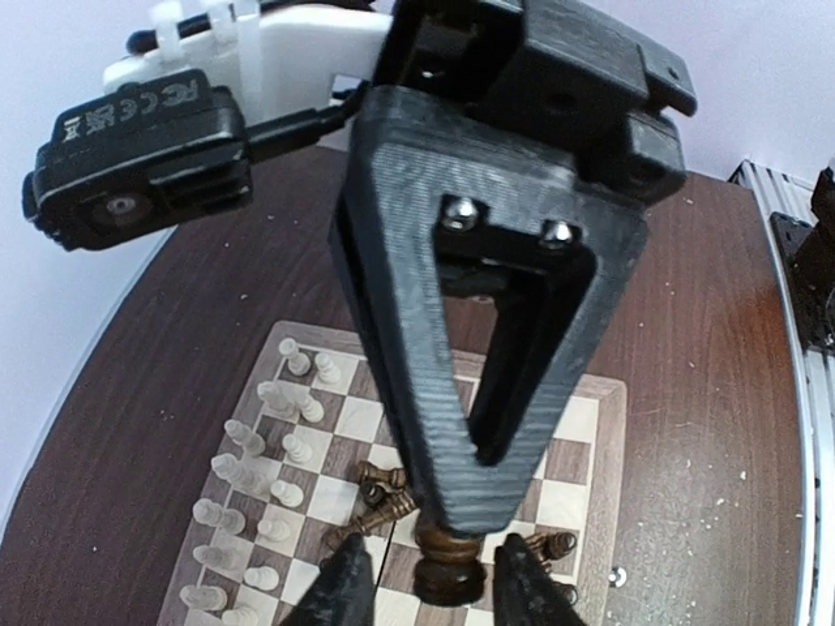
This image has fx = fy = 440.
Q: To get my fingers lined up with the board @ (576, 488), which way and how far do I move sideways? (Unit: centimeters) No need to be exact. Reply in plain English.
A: Centering the tool tip on the board @ (576, 488) calls for a sideways translation of 9 cm right.
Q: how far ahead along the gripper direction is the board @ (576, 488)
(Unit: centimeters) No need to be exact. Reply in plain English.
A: Moving straight along its axis, the tool tip reaches the level of the board @ (576, 488) after 14 cm.
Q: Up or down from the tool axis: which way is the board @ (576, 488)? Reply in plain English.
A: For pointing at the board @ (576, 488), the required vertical shift in gripper coordinates is down.
